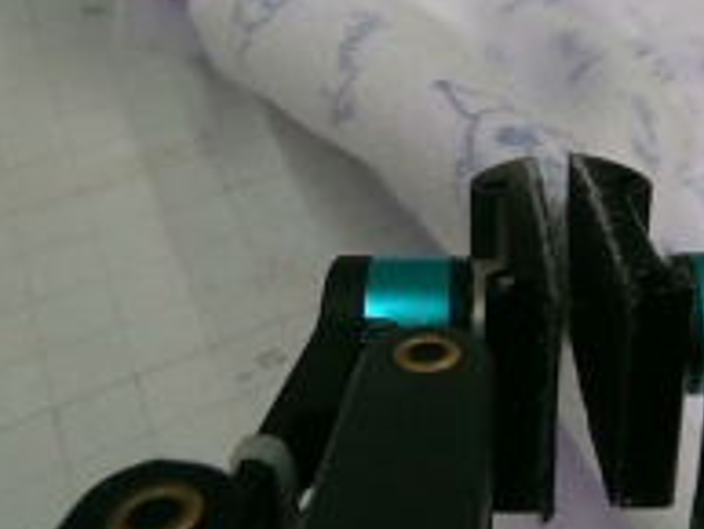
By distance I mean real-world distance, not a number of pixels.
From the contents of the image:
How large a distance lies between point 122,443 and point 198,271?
5.9 cm

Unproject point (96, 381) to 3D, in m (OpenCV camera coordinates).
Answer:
(-0.075, 0.034, 0.256)

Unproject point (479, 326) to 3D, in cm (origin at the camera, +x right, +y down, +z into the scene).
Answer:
(1.3, 0.6, 8.1)

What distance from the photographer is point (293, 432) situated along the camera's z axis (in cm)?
7.2

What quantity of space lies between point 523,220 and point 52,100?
0.27m

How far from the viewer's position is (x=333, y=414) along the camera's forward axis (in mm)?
74

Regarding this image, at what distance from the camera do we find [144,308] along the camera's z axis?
0.885 ft

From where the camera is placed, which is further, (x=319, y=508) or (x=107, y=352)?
(x=107, y=352)

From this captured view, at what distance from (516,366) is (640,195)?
0.03m

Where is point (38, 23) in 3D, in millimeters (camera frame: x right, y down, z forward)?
(-130, -102, 347)

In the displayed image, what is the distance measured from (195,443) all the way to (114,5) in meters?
0.20

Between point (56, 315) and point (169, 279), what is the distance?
3.5 centimetres

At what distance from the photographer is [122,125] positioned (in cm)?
31.3

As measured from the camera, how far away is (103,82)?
327mm

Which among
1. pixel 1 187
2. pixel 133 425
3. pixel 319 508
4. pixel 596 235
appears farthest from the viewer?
pixel 1 187

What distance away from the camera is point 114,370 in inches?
10.16

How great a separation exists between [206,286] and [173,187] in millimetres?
44

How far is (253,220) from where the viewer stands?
0.29m

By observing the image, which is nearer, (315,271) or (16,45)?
(315,271)

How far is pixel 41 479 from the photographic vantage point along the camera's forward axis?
9.49 inches

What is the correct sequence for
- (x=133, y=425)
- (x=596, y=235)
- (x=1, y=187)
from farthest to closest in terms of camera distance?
(x=1, y=187)
(x=133, y=425)
(x=596, y=235)

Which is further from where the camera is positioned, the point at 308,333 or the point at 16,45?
the point at 16,45

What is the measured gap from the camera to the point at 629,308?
2.95 inches
